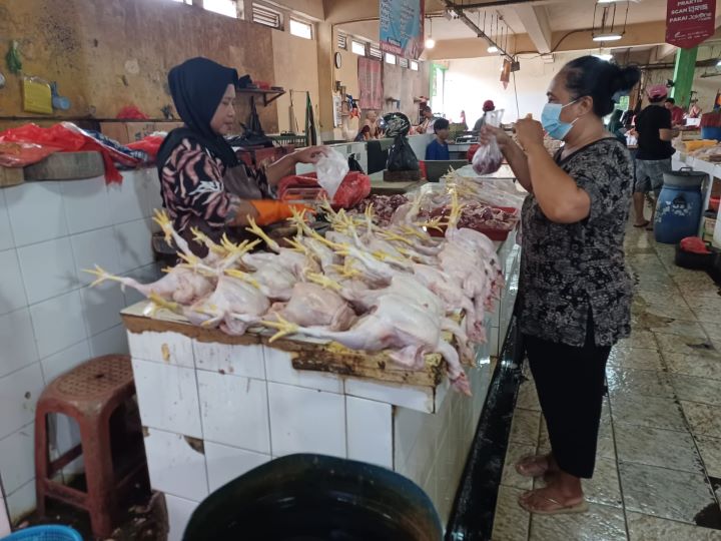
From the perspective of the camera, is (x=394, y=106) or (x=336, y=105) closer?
(x=336, y=105)

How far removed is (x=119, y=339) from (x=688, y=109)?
16.7 meters

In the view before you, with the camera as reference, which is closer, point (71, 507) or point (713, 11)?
point (71, 507)

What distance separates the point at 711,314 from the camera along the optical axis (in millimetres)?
4668

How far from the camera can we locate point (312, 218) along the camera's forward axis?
2.57 meters

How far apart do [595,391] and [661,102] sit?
7141 millimetres

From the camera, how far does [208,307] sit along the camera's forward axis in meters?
1.36

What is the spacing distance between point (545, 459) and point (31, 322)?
257cm

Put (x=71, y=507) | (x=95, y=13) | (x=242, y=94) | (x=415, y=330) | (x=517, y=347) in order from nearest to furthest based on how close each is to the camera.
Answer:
(x=415, y=330), (x=71, y=507), (x=517, y=347), (x=95, y=13), (x=242, y=94)

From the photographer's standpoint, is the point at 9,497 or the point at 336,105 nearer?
the point at 9,497

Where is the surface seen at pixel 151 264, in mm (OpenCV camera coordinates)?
(-1187, -31, 2863)

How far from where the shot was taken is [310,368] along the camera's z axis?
1.34 m

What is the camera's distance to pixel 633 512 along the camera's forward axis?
2357 mm

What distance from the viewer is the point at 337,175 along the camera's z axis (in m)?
2.55

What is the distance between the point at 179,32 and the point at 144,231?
444cm

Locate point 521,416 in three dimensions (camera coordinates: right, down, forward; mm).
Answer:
(1006, 912, 3152)

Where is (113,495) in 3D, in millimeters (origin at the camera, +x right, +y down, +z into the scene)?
(-1056, 962, 2154)

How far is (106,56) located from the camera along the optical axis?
17.0 ft

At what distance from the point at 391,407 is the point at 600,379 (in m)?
1.16

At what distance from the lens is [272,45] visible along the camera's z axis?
8.30 metres

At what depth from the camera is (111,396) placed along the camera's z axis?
2.13 metres

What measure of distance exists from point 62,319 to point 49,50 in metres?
3.47

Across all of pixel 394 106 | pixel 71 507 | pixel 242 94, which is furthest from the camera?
pixel 394 106
